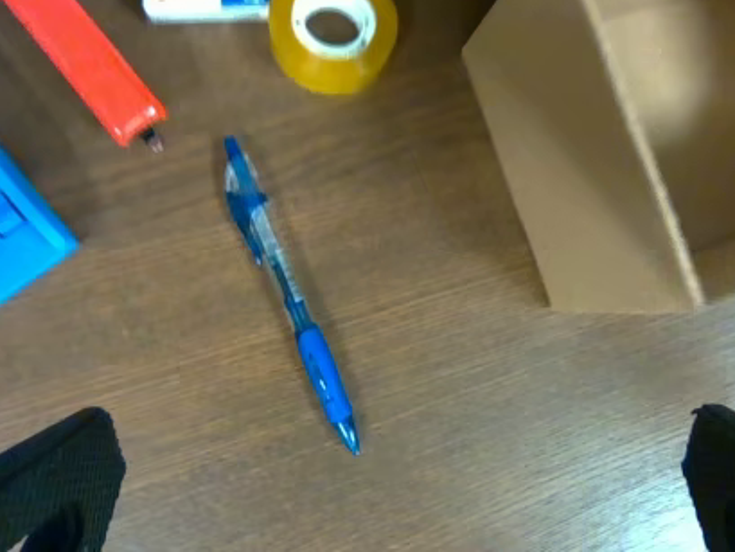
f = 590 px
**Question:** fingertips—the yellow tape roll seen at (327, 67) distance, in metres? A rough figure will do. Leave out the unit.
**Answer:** 0.19

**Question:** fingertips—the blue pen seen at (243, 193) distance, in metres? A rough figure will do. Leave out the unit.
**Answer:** 0.17

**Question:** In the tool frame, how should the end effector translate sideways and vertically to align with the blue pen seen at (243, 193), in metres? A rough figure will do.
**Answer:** left: 0.07, down: 0.02

